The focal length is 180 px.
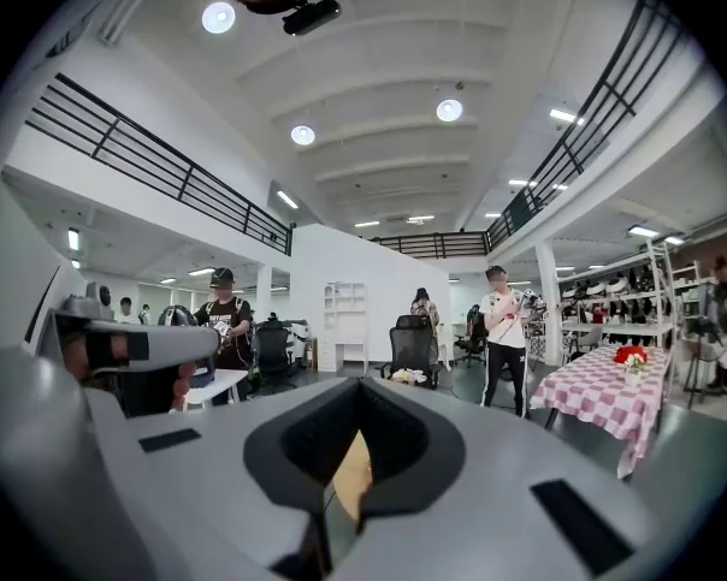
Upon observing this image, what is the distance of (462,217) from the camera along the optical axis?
21.680 feet

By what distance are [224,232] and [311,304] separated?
8.192 ft

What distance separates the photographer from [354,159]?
5312 mm

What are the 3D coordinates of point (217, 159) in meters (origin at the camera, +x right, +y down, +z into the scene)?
(-3.019, -2.722, 2.634)

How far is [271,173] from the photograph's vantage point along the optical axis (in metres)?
4.160

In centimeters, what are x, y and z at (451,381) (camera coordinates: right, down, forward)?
(150.5, 155.6, 271.0)

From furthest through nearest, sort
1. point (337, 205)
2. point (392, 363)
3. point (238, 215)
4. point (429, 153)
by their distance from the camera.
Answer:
point (337, 205)
point (429, 153)
point (238, 215)
point (392, 363)

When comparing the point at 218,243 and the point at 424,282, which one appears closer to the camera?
the point at 218,243

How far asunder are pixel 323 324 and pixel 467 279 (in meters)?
4.854

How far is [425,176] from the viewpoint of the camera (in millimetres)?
5769

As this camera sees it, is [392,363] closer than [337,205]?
Yes

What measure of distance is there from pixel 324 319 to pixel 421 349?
8.895 feet

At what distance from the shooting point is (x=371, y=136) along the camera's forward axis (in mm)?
4442

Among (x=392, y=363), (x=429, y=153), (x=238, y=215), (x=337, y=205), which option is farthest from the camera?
(x=337, y=205)

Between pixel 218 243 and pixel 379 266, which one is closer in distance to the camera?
pixel 218 243

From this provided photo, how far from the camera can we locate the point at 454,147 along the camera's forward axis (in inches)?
176.80

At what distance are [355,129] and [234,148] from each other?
3.286 meters

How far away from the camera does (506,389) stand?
2.110 m

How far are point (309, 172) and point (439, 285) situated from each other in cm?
588.9

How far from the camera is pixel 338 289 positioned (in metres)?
4.313

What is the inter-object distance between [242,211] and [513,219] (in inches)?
255.73

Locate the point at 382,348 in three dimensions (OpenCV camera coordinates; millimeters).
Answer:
(424, 1316, 3995)

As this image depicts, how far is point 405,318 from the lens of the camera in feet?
7.480
